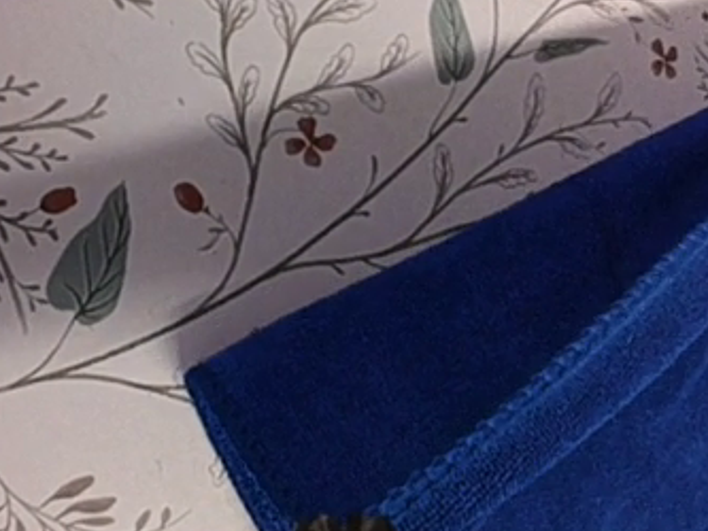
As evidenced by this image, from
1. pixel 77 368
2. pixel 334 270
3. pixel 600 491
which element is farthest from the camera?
pixel 600 491

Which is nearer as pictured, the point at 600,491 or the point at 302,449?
the point at 302,449

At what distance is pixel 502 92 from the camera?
0.647ft

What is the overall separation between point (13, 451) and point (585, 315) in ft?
0.531

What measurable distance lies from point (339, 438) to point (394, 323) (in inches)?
1.30

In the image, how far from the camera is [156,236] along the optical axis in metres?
0.165

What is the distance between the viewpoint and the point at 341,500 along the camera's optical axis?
0.184 metres

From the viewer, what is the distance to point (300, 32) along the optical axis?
0.173 m

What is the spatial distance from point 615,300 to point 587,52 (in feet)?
0.252

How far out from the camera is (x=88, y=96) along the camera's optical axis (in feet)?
0.511

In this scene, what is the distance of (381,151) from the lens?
0.605 feet

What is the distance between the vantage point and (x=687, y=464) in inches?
9.48

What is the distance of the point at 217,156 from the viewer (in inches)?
6.65

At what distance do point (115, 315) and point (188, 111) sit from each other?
5.1 cm

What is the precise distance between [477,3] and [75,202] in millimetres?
120

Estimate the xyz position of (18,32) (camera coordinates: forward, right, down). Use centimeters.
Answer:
(14.8, -7.7, -5.2)

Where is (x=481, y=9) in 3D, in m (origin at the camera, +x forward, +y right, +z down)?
(0.192, 0.036, -0.071)

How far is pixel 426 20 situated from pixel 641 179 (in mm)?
87

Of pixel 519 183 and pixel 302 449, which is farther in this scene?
pixel 519 183

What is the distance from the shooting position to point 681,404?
237 mm

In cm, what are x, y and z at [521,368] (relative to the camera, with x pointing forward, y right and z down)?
(20.3, 4.8, 3.0)

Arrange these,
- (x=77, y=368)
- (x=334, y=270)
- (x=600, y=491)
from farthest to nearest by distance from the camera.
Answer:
(x=600, y=491)
(x=334, y=270)
(x=77, y=368)

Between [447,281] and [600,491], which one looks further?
[600,491]
